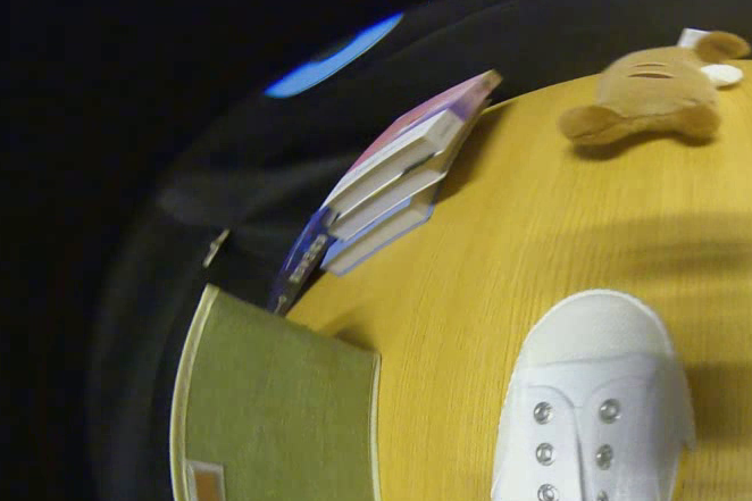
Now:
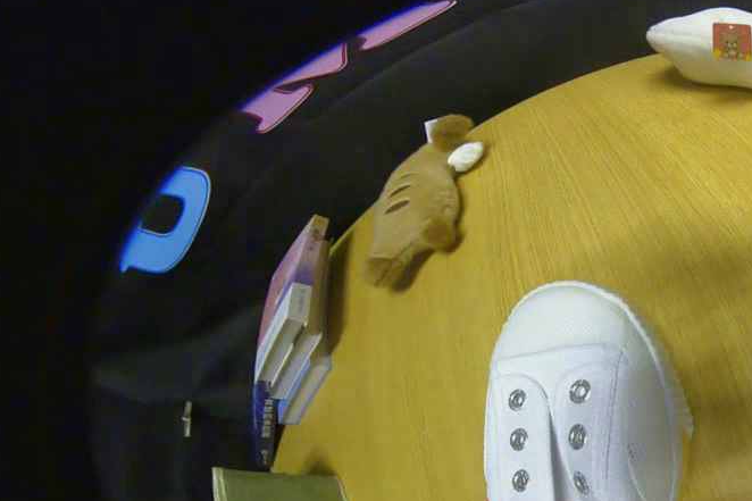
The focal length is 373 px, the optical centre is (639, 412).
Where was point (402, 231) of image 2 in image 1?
[652, 97]
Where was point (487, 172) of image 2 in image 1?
[744, 99]
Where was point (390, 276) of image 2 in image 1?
[600, 136]
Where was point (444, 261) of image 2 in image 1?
[682, 152]
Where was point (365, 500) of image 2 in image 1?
[408, 398]
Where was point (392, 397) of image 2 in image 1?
[533, 273]
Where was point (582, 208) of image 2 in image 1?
out of view
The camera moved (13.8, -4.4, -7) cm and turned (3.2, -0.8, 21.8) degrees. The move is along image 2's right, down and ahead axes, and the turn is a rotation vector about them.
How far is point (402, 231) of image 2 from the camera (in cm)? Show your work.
Match in image 1: (652, 97)
Lens distortion: too large to triangulate
Depth ≈ 26.2 cm
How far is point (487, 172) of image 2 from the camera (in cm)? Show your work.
Match in image 1: (744, 99)
Lens distortion: too large to triangulate
Depth ≈ 29.5 cm
